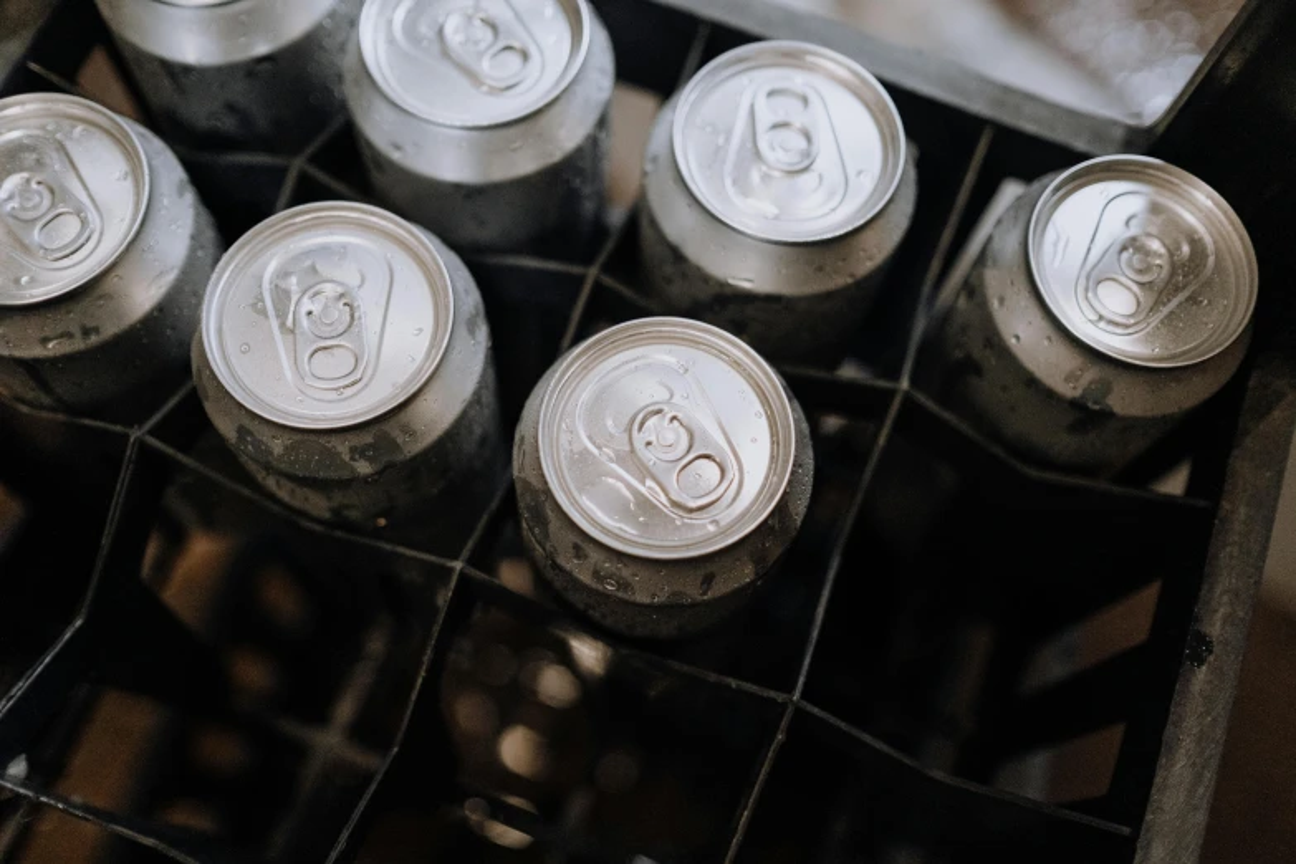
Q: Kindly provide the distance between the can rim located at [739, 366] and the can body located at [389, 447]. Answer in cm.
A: 7.7 cm
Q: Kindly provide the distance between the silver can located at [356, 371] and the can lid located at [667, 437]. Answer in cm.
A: 6.9 cm
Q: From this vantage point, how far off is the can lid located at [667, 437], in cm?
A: 27.6 cm
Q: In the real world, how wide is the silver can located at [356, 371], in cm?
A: 6.4 cm
